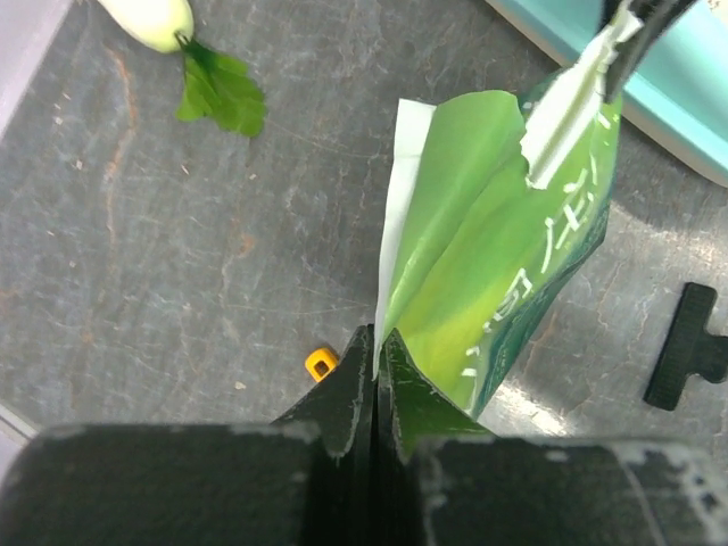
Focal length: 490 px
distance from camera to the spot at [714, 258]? 36.9 centimetres
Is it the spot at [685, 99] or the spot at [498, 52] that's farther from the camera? The spot at [498, 52]
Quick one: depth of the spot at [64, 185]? 47.1 centimetres
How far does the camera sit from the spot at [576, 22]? 29.0 centimetres
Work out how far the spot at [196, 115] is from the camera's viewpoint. 37.2 centimetres
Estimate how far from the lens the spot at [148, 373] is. 45.9 centimetres
